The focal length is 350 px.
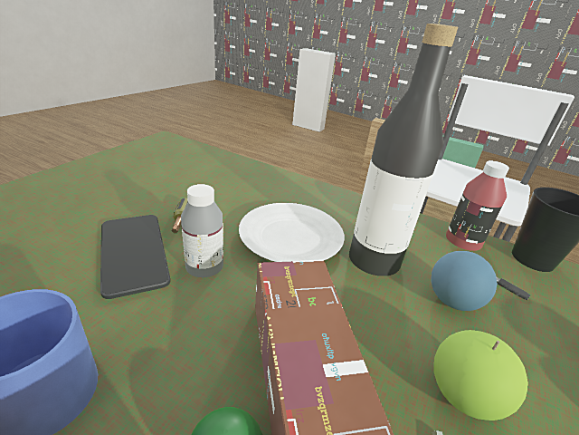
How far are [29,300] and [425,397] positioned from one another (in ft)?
1.22

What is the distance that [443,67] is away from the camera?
1.172 feet

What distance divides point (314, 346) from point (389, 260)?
0.21 metres

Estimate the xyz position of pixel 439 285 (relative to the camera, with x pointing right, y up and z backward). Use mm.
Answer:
(180, -81, -418)

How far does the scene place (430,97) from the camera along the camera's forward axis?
36.8cm

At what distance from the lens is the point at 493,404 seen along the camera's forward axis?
28.6 cm

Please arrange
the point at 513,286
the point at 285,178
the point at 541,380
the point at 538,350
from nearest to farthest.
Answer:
the point at 541,380, the point at 538,350, the point at 513,286, the point at 285,178

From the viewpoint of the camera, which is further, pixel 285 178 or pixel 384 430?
pixel 285 178

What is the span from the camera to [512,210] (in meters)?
1.34

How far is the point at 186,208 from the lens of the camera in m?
0.41

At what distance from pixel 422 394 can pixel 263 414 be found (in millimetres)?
155

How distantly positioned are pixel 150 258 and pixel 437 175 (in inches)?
55.76

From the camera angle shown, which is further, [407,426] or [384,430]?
[407,426]

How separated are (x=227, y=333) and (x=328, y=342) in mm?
131

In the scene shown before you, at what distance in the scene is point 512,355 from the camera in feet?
0.99

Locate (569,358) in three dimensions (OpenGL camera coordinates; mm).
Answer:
(315, -158, -390)

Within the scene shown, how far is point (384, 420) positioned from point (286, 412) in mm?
70

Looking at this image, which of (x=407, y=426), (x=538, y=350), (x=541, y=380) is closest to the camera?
(x=407, y=426)

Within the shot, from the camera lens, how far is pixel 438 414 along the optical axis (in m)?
0.32

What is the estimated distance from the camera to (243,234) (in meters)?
0.50

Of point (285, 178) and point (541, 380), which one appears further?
point (285, 178)

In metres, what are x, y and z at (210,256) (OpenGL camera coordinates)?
(-0.098, -0.049, -0.429)

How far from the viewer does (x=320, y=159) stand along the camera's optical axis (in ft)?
9.03
